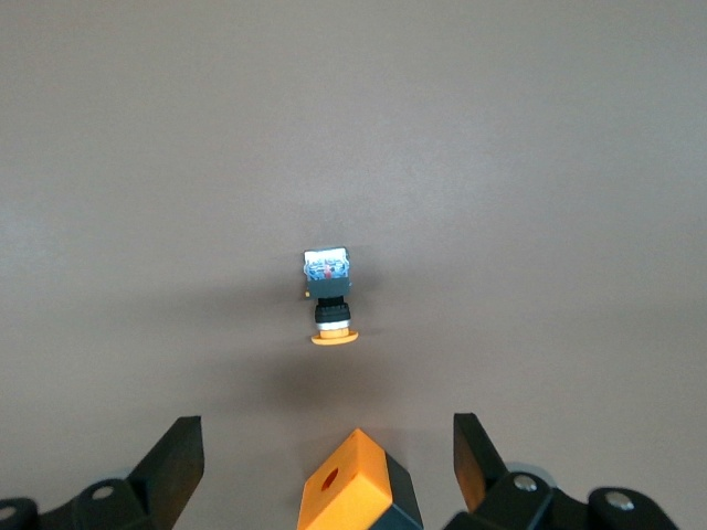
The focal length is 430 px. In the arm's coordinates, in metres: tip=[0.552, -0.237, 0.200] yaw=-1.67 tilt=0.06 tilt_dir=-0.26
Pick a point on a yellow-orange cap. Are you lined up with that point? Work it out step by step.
Yellow-orange cap: at (334, 337)
Spot straight below the gripper: (338, 327)
Offset right in the picture: about -0.004 m
Offset up in the picture: about -0.008 m
Picture right, in the arm's axes = (cos(yaw), sin(yaw)) = (cos(-1.67), sin(-1.67)) = (-0.099, -0.995)
Picture up, in the arm's axes = (-sin(yaw), cos(yaw)) = (0.995, -0.099)
Move = offset right * picture right + offset up * picture up = -0.004 * (-0.099, -0.995) + (-0.008) * (0.995, -0.099) = (-0.008, 0.005) m
Target = tip + move = (0.552, -0.237) + (-0.008, 0.005) = (0.544, -0.232) m
Distance to move = sqrt((-0.008)^2 + 0.005^2) = 0.009 m
Lined up (within 0.02 m)? 0.009 < 0.02, so yes
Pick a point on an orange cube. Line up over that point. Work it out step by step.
Orange cube: at (354, 486)
Spot straight below the gripper: (338, 327)
Offset right in the picture: about 0.010 m
Offset up in the picture: about -0.106 m
Picture right, in the arm's axes = (cos(yaw), sin(yaw)) = (cos(-1.67), sin(-1.67)) = (-0.099, -0.995)
Picture up, in the arm's axes = (-sin(yaw), cos(yaw)) = (0.995, -0.099)
Move = offset right * picture right + offset up * picture up = 0.010 * (-0.099, -0.995) + (-0.106) * (0.995, -0.099) = (-0.106, 0.001) m
Target = tip + move = (0.552, -0.237) + (-0.106, 0.001) = (0.446, -0.236) m
Distance to move = sqrt((-0.106)^2 + 0.001^2) = 0.106 m
Already lined up (within 0.02 m)? 0.106 >= 0.02, so no
